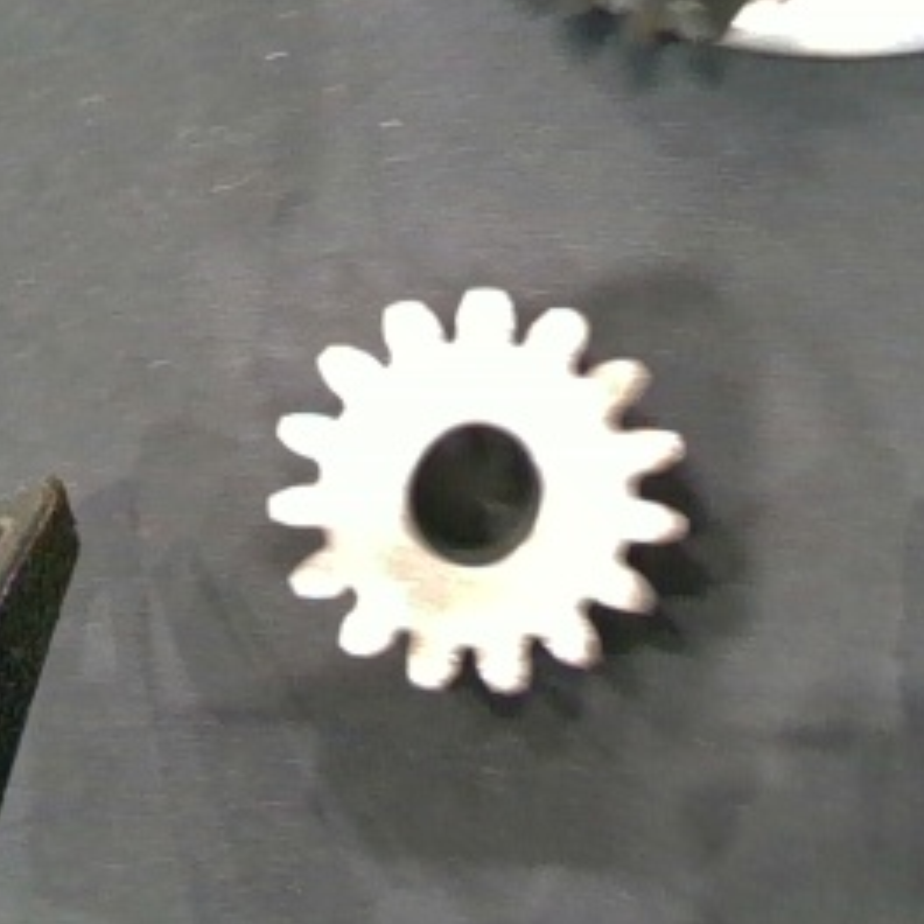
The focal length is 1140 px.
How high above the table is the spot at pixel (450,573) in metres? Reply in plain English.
Measured up from the table, the spot at pixel (450,573) is at 0.026 m.
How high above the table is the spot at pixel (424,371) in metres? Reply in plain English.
Relative to the table, the height of the spot at pixel (424,371) is 0.025 m.
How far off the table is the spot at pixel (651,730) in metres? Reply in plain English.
Measured up from the table, the spot at pixel (651,730) is at 0.000 m.
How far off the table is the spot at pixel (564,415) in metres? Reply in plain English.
Relative to the table, the height of the spot at pixel (564,415) is 0.025 m.
